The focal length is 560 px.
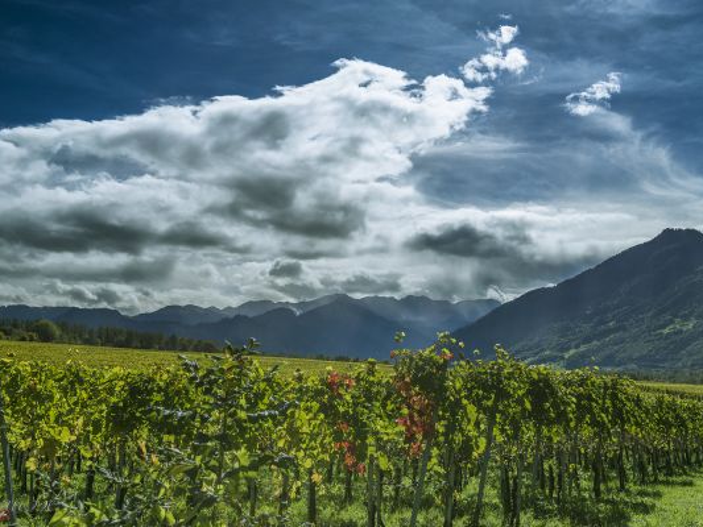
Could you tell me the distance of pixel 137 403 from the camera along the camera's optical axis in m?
20.1

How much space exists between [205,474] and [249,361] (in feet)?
4.51

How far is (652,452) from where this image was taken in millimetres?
49328

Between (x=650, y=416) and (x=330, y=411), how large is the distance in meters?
33.2

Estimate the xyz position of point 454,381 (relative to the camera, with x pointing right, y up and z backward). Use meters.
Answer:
(3.13, -3.61, -17.17)

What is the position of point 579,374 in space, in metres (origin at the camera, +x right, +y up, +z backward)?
(11.40, -5.60, -28.33)

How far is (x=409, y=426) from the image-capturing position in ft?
56.5

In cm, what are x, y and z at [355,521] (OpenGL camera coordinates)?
(15, -1022, -2228)

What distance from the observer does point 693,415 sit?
52413 millimetres

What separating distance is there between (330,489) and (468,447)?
8.25 m

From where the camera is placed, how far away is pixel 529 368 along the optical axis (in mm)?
22655

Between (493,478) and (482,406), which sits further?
(493,478)

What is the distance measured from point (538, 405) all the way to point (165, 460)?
19563 mm

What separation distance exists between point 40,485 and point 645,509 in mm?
29220

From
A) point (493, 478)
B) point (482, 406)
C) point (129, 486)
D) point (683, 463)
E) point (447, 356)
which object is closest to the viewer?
point (129, 486)

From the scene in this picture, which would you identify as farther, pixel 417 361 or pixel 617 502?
pixel 617 502

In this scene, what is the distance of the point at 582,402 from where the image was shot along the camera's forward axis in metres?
29.5

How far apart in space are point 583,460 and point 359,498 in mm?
31050

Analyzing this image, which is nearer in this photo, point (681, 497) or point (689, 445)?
point (681, 497)

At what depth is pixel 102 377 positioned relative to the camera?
24332mm

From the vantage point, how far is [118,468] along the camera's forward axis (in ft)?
82.0

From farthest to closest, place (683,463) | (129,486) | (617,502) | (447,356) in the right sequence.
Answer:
(683,463)
(617,502)
(447,356)
(129,486)

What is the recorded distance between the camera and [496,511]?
25734 millimetres
